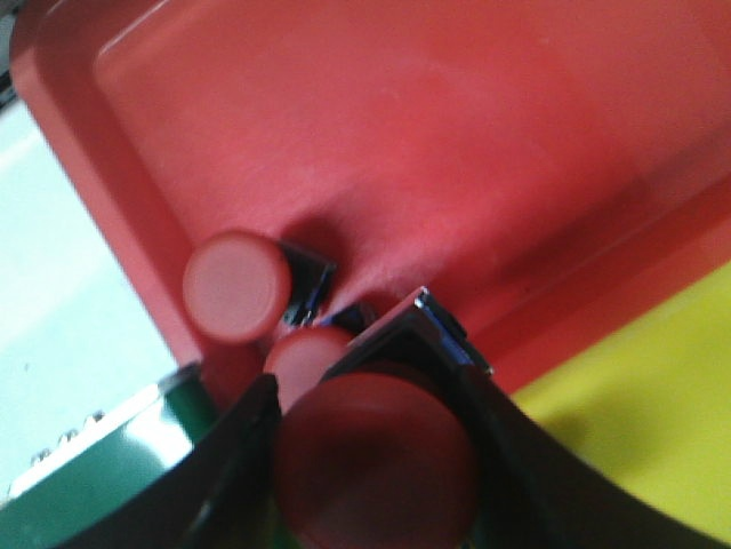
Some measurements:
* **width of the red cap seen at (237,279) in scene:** 37 mm
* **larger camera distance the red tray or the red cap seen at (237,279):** The red tray
